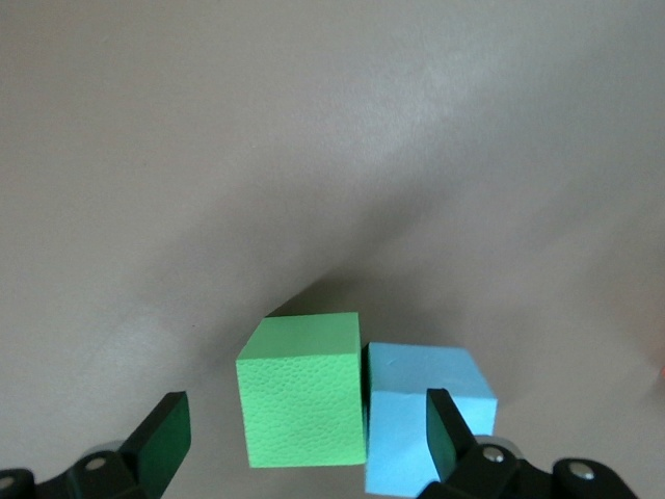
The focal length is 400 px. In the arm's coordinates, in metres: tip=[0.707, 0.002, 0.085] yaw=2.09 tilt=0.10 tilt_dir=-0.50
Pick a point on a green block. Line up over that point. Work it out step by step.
Green block: at (298, 363)
Where the gripper would land: (317, 364)
Gap right in the image: about -0.008 m
Gap up in the image: about 0.000 m
Image right, in the arm's axes = (cos(yaw), sin(yaw)) = (cos(2.09), sin(2.09)) = (-0.496, 0.868)
Image up, in the arm's axes = (-sin(yaw), cos(yaw)) = (-0.868, -0.496)
Move = gap right * image right + gap up * image up = -0.008 * (-0.496, 0.868) + 0.000 * (-0.868, -0.496) = (0.004, -0.007) m
Target = tip + move = (0.707, 0.002) + (0.004, -0.007) = (0.711, -0.005) m
Length of the move = sqrt(0.004^2 + (-0.007)^2) = 0.008 m
Already lined up (within 0.02 m)? 0.008 < 0.02, so yes
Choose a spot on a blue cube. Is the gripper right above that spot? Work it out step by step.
Blue cube: at (402, 369)
Where the gripper would land: (317, 364)
Gap right in the image: about 0.044 m
Gap up in the image: about -0.016 m
Image right, in the arm's axes = (cos(yaw), sin(yaw)) = (cos(2.09), sin(2.09)) = (-0.496, 0.868)
Image up, in the arm's axes = (-sin(yaw), cos(yaw)) = (-0.868, -0.496)
Move = gap right * image right + gap up * image up = 0.044 * (-0.496, 0.868) + (-0.016) * (-0.868, -0.496) = (-0.008, 0.046) m
Target = tip + move = (0.707, 0.002) + (-0.008, 0.046) = (0.699, 0.048) m
Length of the move = sqrt((-0.008)^2 + 0.046^2) = 0.047 m
Lined up (within 0.02 m)? 0.047 >= 0.02, so no
